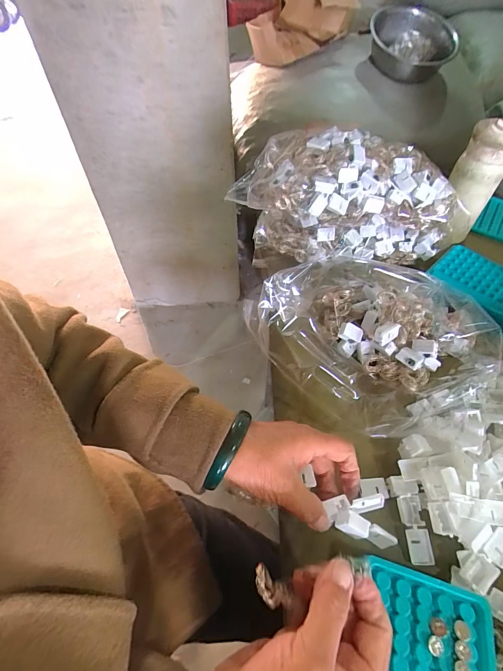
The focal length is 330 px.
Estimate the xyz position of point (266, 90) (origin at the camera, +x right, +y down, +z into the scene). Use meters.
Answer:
(0.052, -0.837, 1.137)

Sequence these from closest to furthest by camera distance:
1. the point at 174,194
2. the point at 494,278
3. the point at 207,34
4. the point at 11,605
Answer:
the point at 11,605 → the point at 494,278 → the point at 207,34 → the point at 174,194

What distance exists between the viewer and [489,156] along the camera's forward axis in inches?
17.32

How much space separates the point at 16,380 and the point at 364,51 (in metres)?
1.593

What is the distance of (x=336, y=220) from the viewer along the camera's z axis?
0.444m

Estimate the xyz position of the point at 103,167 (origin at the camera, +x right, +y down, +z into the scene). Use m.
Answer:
(-0.409, -0.464, 0.919)

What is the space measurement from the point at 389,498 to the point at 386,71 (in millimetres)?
1362

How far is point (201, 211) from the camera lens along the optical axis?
103.1 centimetres

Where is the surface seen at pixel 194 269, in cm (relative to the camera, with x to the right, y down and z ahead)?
(-21.2, -24.3, 123.7)

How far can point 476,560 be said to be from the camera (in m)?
0.279

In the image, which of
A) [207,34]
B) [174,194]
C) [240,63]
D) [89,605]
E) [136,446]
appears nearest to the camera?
[89,605]

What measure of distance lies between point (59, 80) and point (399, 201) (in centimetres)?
81.9

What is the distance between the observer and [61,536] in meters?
0.173

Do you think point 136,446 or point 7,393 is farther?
point 136,446

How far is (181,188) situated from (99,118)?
24.9 cm

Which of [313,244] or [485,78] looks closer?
[313,244]

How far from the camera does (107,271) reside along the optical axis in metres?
1.537

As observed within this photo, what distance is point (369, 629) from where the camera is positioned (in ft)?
0.683

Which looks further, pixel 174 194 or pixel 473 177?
pixel 174 194

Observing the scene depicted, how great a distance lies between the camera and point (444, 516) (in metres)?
0.293

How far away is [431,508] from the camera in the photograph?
0.300 meters

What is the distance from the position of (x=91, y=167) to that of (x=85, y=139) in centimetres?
7.1

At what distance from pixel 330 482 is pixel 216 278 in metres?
1.051
